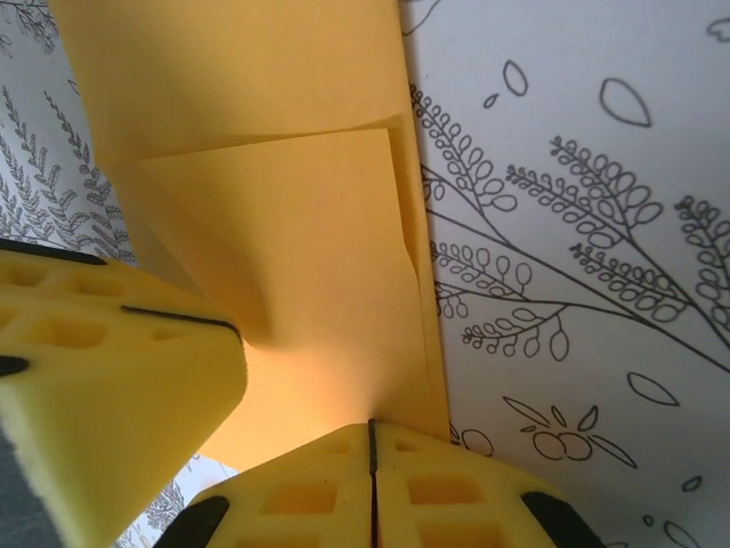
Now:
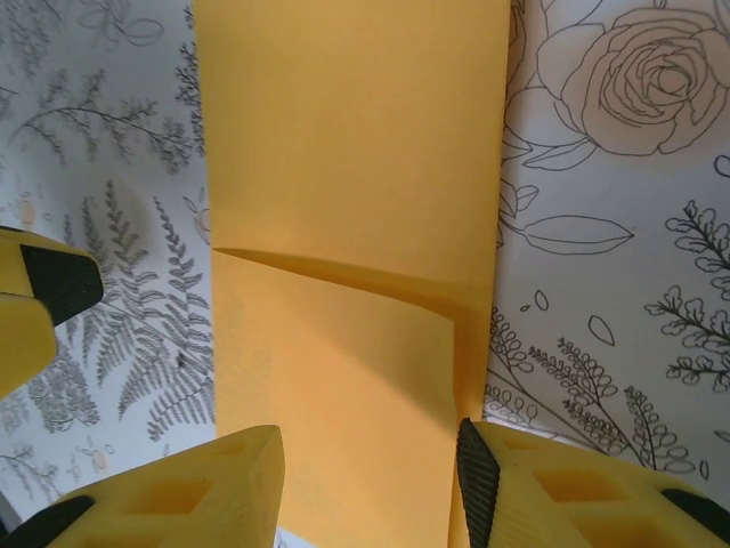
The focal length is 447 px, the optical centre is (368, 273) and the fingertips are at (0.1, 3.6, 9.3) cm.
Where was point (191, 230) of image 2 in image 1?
[86, 126]
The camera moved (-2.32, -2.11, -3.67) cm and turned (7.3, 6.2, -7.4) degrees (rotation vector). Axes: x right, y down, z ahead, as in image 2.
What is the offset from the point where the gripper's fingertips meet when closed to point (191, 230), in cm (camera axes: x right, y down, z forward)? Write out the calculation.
Same point in image 1: (86, 126)
Lens distortion: small
With the camera's turn undone = (86, 126) rotated by (-7.3, -6.2, 7.4) degrees = (46, 139)
Shift in x = 46 - 191 = -145 px
Pixels from centre = 46 - 368 = -322 px
Depth = (focal length * move right - pixels from centre * move ahead) / shift = (447 * (-2.32) - (-322) * (-3.67)) / (-145) = (-1037.04 - 1181.74) / (-145) = -2218.78 / (-145) = 15.3 cm
Right of the camera = (x - centre x) * depth / focal length = (191 - 368) * 15.3 / 447 = -6.1 cm
Down from the camera = (y - centre y) * depth / focal length = (230 - 273) * 15.3 / 447 = -1.5 cm
From the fingertips = (right, down, depth) - fingertips = (-6.1, -1.5, 15.3) - (0.1, 3.6, 9.3) = (-6.2, -5.1, 6.0) cm
Is that point where the fingertips would close? no
